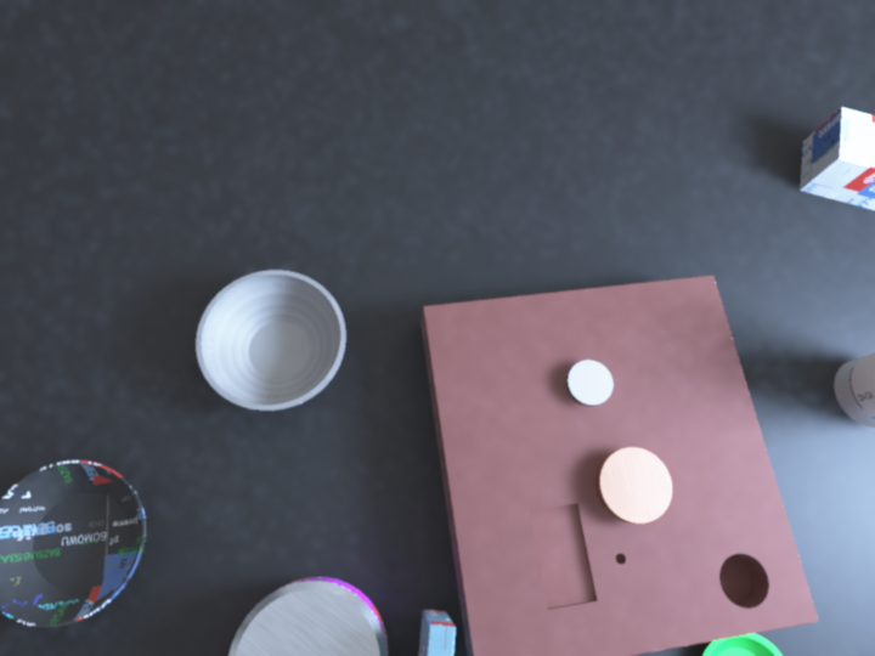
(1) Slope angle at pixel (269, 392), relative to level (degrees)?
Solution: 40
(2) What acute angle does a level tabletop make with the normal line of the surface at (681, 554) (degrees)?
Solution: 90
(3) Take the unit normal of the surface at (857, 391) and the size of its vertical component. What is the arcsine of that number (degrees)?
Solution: 0
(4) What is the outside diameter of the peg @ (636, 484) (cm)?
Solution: 4.3
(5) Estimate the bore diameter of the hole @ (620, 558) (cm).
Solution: 0.6
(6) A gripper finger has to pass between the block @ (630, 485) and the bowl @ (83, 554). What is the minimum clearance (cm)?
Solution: 17.3
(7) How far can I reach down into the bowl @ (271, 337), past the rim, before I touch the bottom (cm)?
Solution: 2.7
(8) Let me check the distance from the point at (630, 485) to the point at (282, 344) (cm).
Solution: 23.7
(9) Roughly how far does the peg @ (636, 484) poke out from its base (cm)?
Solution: 1.0
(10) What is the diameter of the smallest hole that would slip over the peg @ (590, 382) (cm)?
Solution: 2.8
